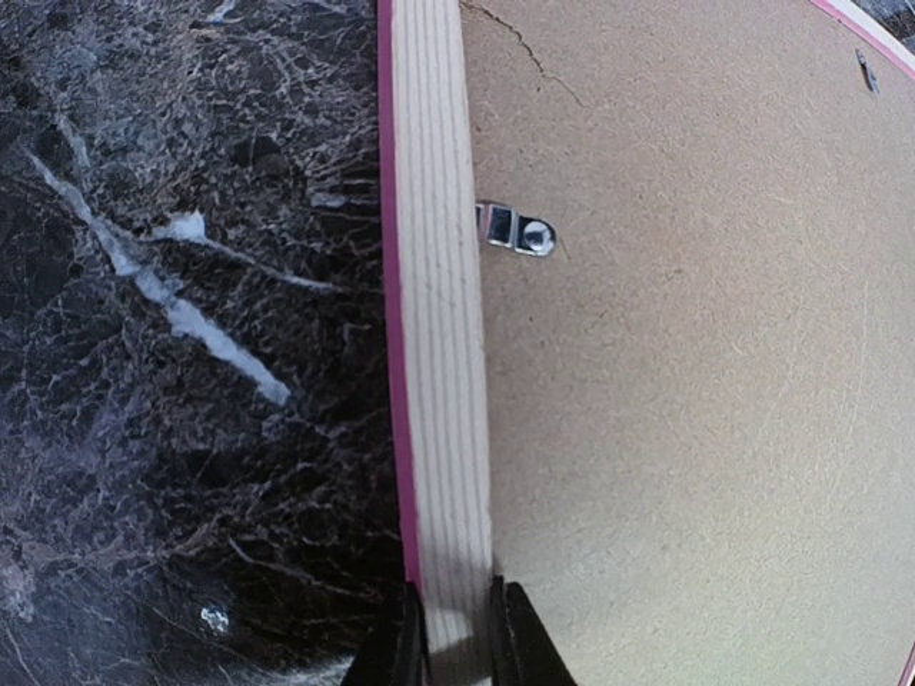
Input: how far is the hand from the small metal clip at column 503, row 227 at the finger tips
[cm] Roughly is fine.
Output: 8 cm
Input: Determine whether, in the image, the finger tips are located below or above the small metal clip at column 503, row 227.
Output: below
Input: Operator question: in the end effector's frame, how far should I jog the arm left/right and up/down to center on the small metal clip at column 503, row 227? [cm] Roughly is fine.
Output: 1 cm right and 7 cm up
